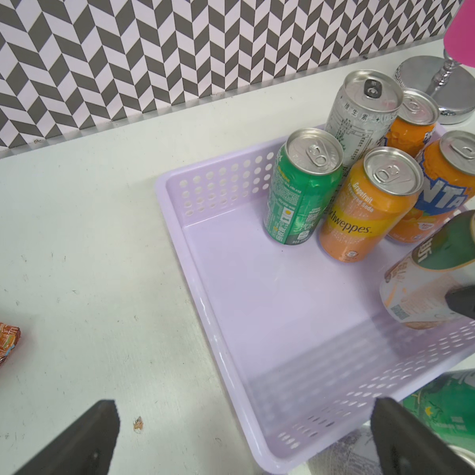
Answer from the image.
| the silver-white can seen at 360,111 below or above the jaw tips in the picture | above |
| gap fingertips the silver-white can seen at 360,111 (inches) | 9.6 |
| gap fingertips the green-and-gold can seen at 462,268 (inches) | 7.6 |
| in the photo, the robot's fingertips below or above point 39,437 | above |
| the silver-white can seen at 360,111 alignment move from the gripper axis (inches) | 4.4 right, 3.5 up |
